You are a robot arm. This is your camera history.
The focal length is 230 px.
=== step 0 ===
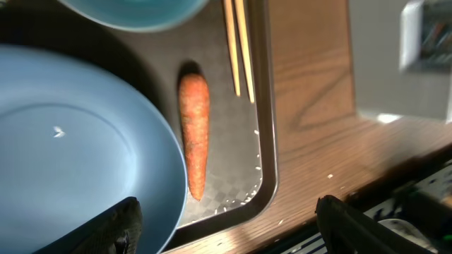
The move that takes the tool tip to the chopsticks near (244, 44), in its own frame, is 1.6 cm right, 4.8 cm up and 15.9 cm forward.
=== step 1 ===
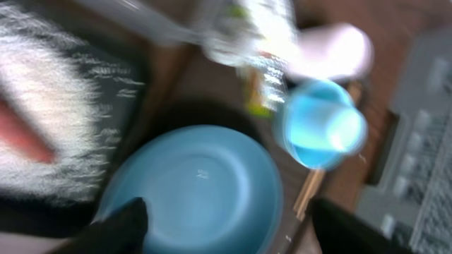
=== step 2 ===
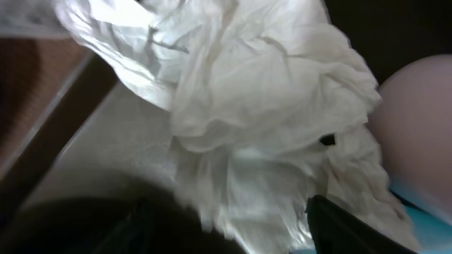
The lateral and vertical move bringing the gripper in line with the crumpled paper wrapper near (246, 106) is 0.9 cm right and 3.6 cm up.
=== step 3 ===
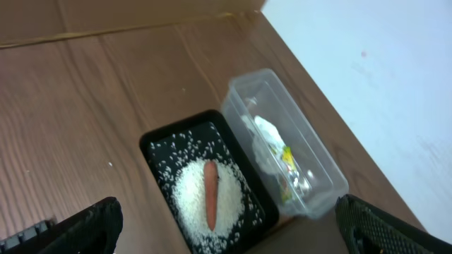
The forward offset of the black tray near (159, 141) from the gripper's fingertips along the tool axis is 33.9 cm.
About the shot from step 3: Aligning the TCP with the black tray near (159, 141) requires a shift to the left.
